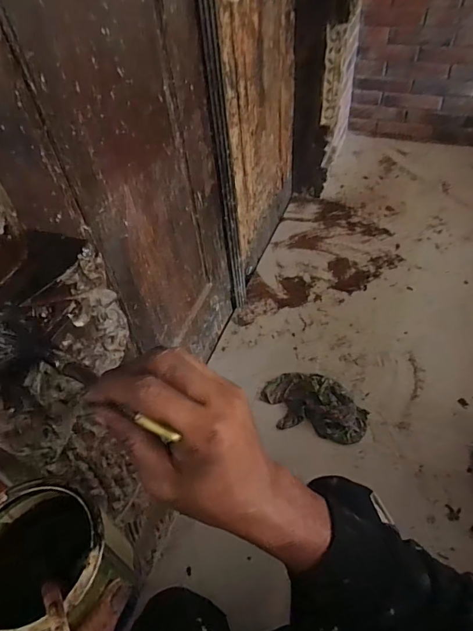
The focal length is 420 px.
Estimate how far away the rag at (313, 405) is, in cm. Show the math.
Edges: (260, 392), (367, 418)
True size ≈ 28.3 cm
Apparent size = √((367 − 260)² + (418 − 392)²) = 110 px
Distance from the camera = focal length × true size / apparent size = 420 × 28.3 / 110 = 108.1 cm
